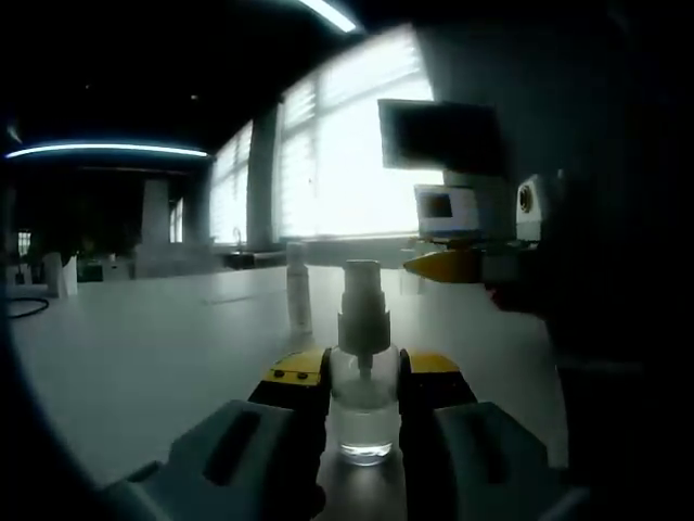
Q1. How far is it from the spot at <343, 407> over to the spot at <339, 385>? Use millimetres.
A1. 12 millimetres

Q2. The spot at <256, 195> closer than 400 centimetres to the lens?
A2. Yes

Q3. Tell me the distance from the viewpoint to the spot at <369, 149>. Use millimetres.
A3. 1502 millimetres

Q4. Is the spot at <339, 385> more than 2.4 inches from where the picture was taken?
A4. Yes

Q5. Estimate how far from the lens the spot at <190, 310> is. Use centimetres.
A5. 37.6 centimetres

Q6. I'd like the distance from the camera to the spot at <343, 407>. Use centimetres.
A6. 8.5 centimetres

